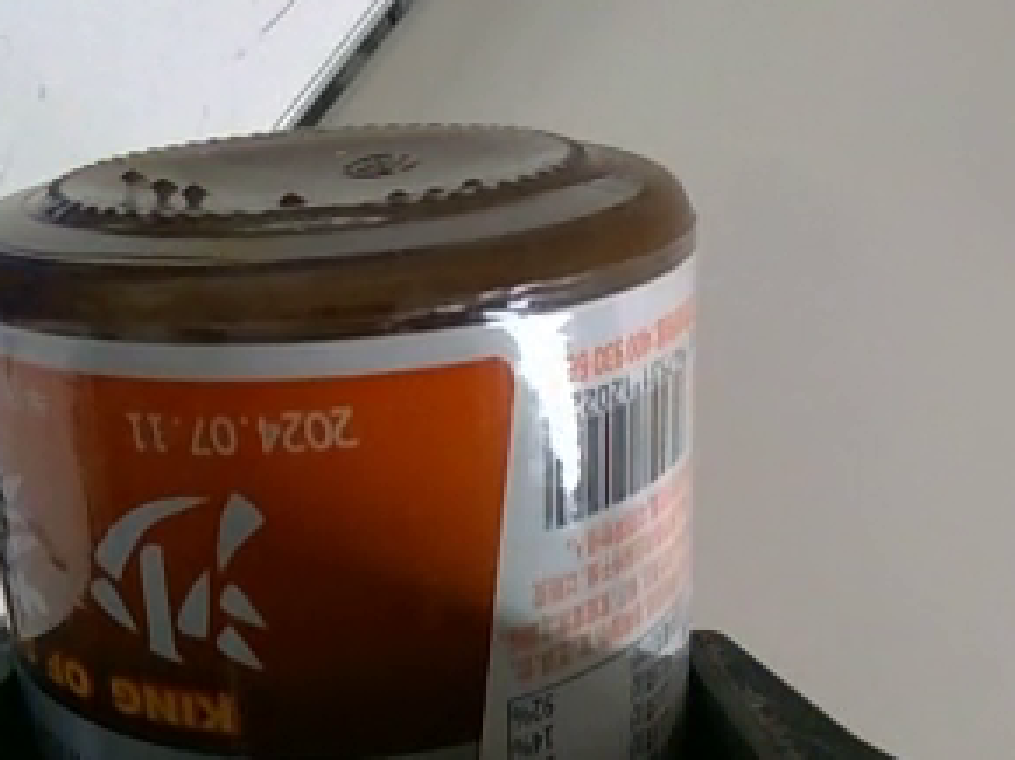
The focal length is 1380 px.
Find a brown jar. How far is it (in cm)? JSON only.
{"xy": [330, 401], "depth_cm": 9.0}
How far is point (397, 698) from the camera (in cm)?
9.8
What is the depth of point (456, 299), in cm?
9.0
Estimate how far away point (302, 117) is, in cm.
70.1
